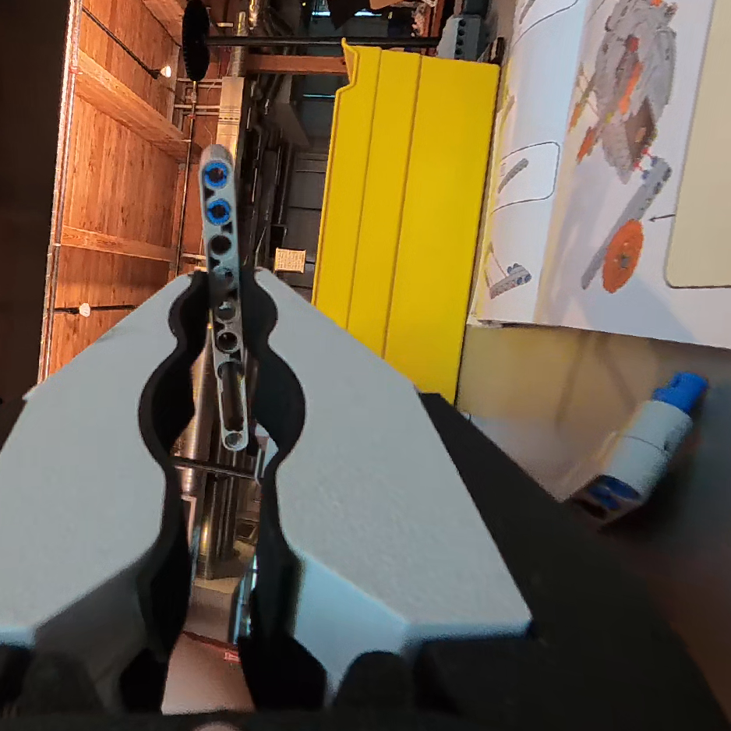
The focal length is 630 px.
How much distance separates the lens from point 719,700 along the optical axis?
108mm

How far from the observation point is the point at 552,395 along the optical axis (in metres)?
0.215

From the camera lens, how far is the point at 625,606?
0.075 meters

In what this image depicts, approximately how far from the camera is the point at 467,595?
73 millimetres
